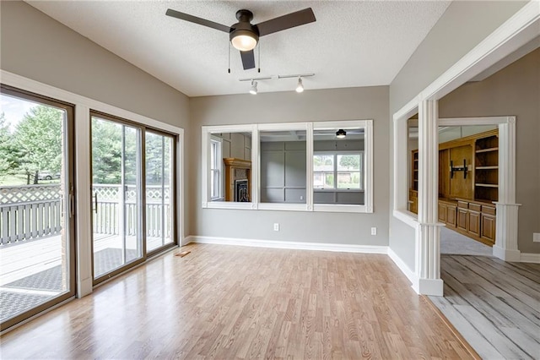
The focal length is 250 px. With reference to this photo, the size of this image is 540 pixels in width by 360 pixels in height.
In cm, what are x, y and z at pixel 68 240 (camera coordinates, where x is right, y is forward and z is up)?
(-210, 257, -63)

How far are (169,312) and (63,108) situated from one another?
2.30 metres

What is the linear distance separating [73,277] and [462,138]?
7.59 metres

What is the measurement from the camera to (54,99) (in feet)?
7.87

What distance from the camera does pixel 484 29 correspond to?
1.74m

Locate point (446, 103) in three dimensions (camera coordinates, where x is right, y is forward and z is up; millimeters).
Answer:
(2664, 3709, 1151)

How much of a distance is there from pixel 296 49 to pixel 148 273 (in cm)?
345

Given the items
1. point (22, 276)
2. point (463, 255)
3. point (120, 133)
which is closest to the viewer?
point (22, 276)

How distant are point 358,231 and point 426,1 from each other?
321 cm

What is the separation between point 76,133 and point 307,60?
2.84 meters

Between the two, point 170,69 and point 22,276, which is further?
point 170,69

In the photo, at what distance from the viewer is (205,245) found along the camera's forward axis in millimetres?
4602

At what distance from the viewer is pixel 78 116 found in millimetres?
2623

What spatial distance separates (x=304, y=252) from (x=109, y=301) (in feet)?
9.19

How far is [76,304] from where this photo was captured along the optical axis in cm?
249

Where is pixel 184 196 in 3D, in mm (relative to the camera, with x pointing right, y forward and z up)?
(-1611, 4629, -309)

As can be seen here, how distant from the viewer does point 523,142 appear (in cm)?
367

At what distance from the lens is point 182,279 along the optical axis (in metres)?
3.11

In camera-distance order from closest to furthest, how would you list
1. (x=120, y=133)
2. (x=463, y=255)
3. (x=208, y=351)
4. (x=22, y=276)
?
(x=208, y=351) → (x=22, y=276) → (x=120, y=133) → (x=463, y=255)

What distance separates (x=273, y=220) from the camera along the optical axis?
451cm

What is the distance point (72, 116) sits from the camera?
2.59m

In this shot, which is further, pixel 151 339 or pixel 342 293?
pixel 342 293

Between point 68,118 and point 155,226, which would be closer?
point 68,118
